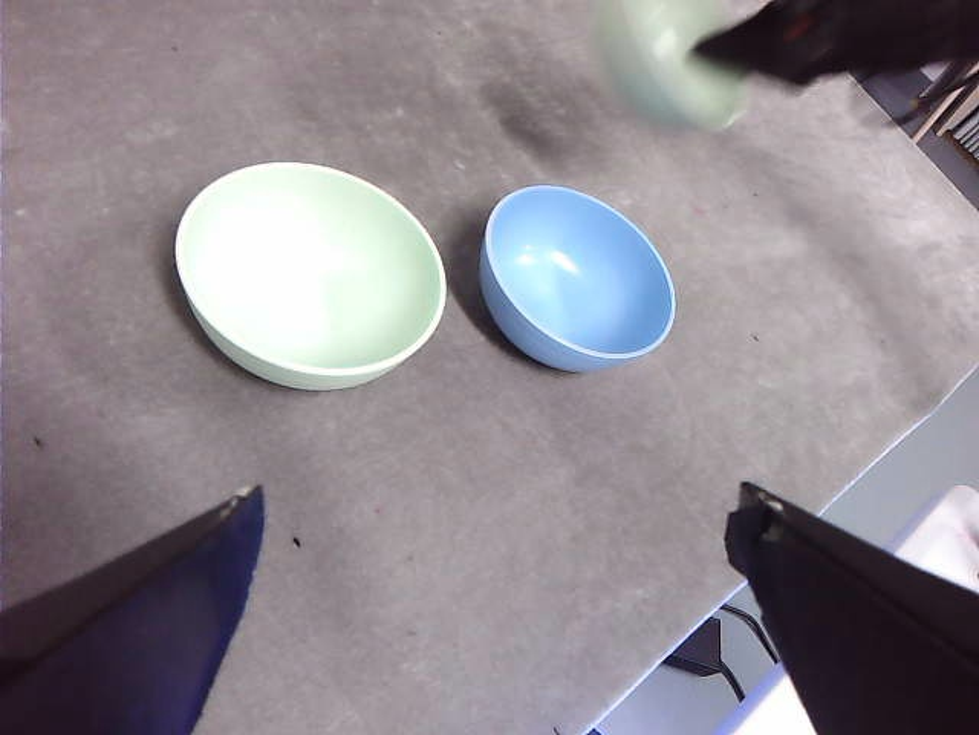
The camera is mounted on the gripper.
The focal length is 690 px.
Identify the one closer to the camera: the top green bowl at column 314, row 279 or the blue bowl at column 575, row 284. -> Should be the top green bowl.
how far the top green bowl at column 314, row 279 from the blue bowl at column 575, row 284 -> It comes to 7.3 inches.
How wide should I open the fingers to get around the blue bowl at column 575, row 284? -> Just about 5.1 inches.
